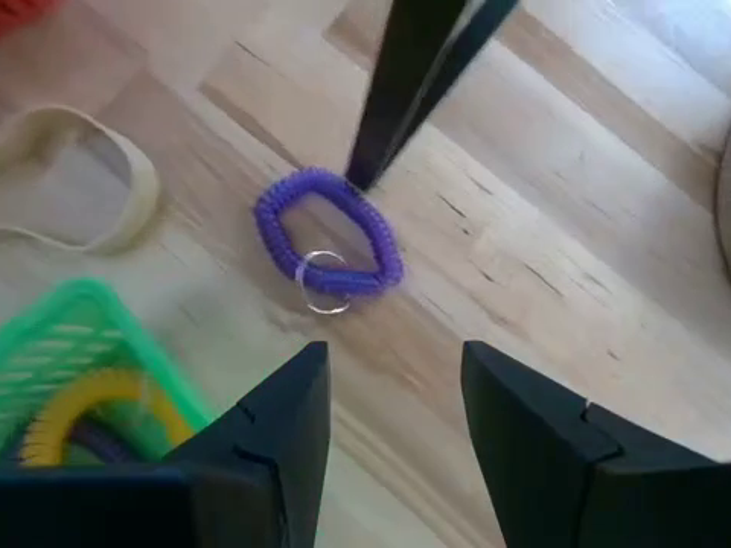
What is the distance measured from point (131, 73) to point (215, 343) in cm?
10.5

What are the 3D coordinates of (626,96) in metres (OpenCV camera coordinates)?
(0.104, -0.071, 0.197)

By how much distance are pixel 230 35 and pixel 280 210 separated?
2.76 inches

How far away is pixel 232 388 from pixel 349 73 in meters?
0.126

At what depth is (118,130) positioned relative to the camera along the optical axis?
17.9 centimetres

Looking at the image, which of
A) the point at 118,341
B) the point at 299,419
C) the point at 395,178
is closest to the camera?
the point at 299,419

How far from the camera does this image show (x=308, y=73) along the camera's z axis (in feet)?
0.611

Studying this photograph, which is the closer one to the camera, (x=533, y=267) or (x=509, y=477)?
(x=509, y=477)

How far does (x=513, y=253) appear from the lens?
189 mm

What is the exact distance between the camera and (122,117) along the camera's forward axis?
0.589ft

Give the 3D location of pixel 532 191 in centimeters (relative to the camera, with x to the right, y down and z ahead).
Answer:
(6.4, -3.2, 19.1)

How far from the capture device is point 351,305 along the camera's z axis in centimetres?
18.3

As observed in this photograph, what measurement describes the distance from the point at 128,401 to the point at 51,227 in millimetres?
69

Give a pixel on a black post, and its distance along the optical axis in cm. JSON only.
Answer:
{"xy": [413, 76], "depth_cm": 8.9}

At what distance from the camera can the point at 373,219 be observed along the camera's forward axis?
179mm

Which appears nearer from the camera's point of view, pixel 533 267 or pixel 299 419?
pixel 299 419

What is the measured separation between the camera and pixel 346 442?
180 mm

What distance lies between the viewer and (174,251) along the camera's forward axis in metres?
0.179
